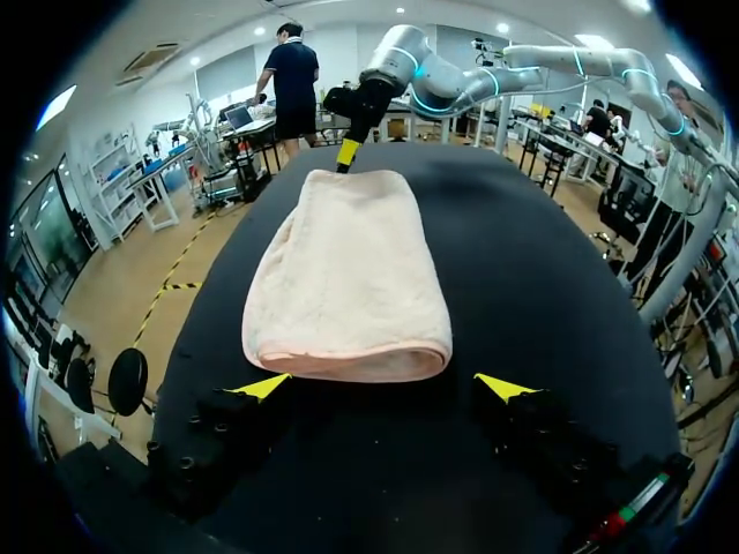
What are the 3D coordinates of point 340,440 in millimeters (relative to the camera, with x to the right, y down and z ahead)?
(-31, 125, 168)

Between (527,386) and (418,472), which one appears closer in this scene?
(418,472)

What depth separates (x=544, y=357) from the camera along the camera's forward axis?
20.8 cm

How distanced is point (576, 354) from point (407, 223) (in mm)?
263

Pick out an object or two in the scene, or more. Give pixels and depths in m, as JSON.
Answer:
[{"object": "towel", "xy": [348, 278], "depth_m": 0.228}]

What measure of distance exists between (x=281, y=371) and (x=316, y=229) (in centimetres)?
17.2

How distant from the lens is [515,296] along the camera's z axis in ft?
0.869

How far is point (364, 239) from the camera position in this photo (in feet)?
0.887

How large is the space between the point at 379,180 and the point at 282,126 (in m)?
1.563

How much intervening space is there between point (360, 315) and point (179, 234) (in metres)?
2.400

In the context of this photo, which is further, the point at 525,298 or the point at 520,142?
the point at 520,142

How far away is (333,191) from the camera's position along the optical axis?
0.334m

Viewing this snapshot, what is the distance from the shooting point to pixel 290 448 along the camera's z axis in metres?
0.160

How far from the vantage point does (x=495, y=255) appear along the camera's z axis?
0.313 meters

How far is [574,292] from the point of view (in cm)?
26.5

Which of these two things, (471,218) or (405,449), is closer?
(405,449)

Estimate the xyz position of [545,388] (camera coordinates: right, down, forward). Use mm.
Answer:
(165, 102, 185)

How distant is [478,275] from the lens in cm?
28.9
